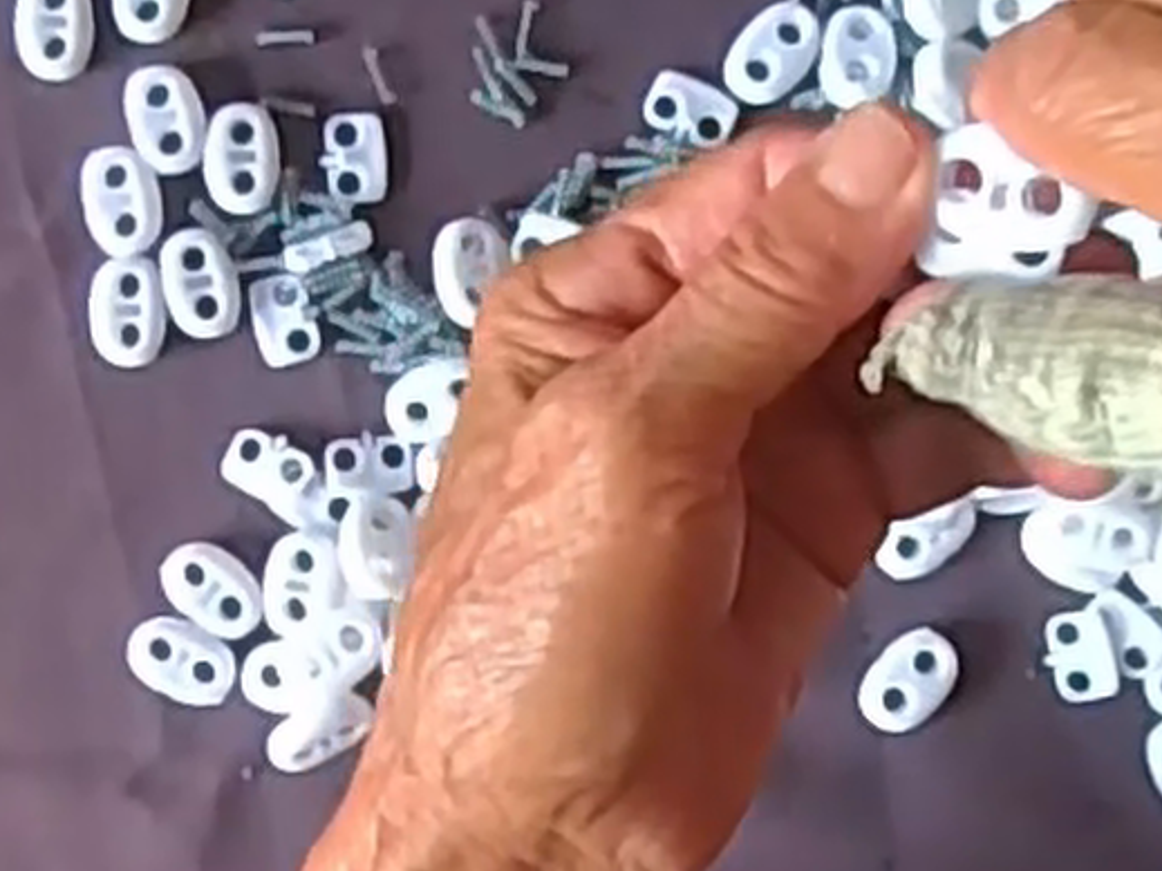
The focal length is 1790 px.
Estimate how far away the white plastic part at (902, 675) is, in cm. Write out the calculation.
Edge pixels: (946, 636), (872, 727)
Actual span ≈ 2.5 cm
Span in pixels = √((946 − 872)² + (727 − 636)²) = 117 px
Distance = focal length × actual span / span in pixels = 1790 × 2.5 / 117 = 38.2 cm
